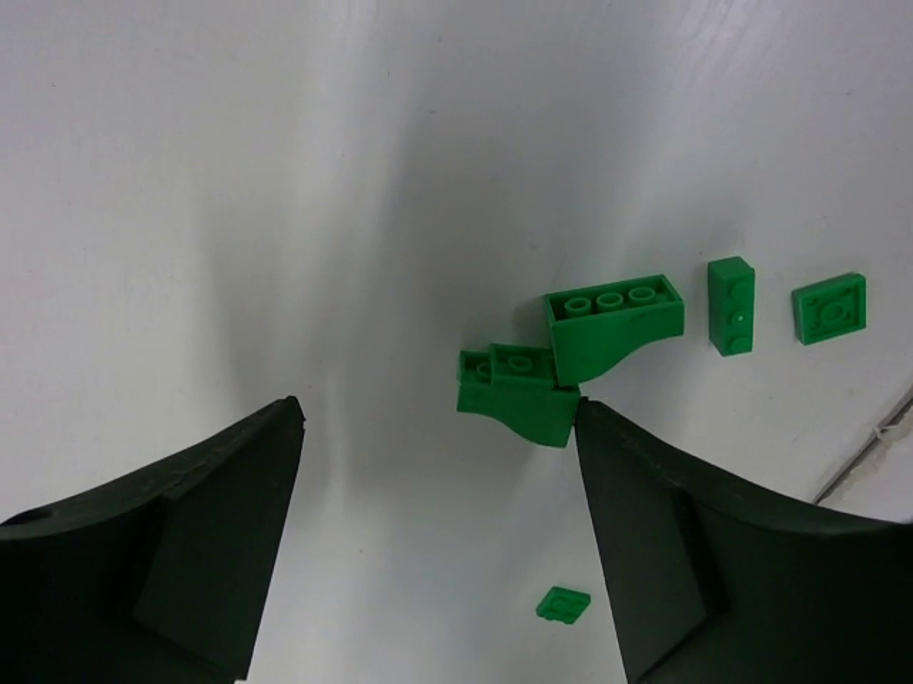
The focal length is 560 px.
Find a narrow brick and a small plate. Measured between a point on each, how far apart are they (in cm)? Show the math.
Narrow brick: pixel (731, 305), depth ≈ 13.7 cm
Small plate: pixel (564, 606), depth ≈ 21.2 cm
Difference in the image plane ≈ 11.3 cm
Depth difference = 21.2 - 13.7 = 7.5 cm
Straight-line distance = sqrt(difference in the image plane^2 + depth difference^2) = sqrt(11.3^2 + 7.5^2) = 13.6 cm
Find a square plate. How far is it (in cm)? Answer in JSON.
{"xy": [828, 308], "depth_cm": 14.4}
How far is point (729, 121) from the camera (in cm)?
12.3
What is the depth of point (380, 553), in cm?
20.0
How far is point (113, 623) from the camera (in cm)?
7.0
